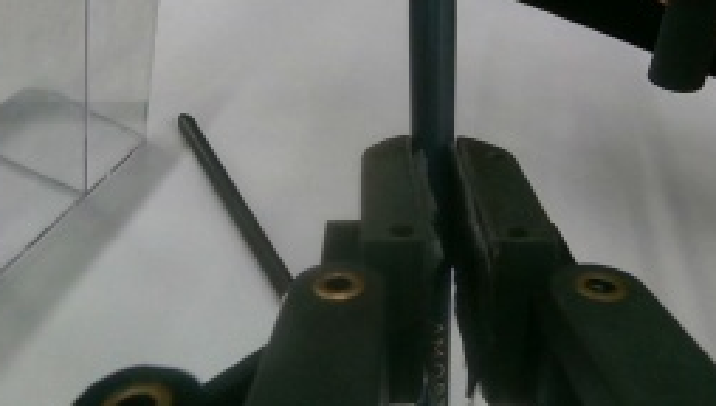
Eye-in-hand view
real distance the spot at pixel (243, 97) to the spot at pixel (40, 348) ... 14.8 centimeters
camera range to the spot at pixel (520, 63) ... 39.9 centimeters
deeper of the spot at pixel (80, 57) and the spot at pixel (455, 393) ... The spot at pixel (455, 393)
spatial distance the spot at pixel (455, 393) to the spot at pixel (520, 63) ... 26.1 centimeters
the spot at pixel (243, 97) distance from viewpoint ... 28.9 centimeters
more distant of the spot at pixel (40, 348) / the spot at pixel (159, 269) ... The spot at pixel (159, 269)
